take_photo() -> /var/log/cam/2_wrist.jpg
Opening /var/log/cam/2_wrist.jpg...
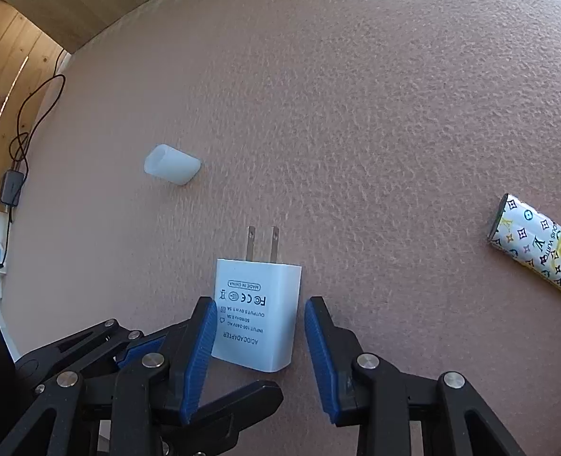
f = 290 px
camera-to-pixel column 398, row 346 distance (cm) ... 11.0
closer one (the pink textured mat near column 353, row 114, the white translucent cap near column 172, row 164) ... pink textured mat
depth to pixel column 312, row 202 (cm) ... 13.9
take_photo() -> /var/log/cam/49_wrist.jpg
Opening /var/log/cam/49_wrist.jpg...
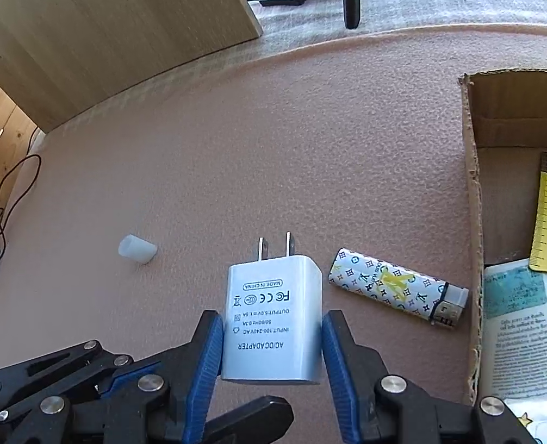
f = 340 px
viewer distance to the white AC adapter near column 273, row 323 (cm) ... 11.3
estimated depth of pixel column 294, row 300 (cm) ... 11.5
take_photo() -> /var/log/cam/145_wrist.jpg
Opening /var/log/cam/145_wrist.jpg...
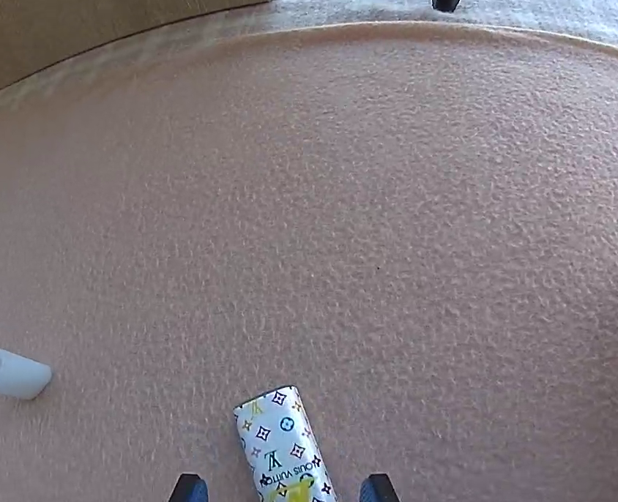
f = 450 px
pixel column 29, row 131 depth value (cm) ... 28.8
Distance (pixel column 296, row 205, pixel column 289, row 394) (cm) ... 7.9
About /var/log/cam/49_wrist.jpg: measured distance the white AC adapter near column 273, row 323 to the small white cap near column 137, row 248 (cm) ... 19.3
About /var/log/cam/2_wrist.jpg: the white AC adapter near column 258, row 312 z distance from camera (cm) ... 11.8
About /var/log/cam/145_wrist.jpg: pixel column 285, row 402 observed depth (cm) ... 13.5
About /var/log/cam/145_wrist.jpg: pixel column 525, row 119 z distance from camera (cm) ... 18.0
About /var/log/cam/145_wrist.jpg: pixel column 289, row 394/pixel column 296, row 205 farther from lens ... pixel column 296, row 205
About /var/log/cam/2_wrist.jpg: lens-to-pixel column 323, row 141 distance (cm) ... 14.2
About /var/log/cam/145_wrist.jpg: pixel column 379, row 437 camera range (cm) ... 13.2
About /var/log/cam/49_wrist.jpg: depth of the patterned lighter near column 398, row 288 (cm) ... 17.4
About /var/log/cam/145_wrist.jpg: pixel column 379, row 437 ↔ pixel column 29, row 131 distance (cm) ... 31.8
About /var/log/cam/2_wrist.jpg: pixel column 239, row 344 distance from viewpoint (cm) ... 12.0
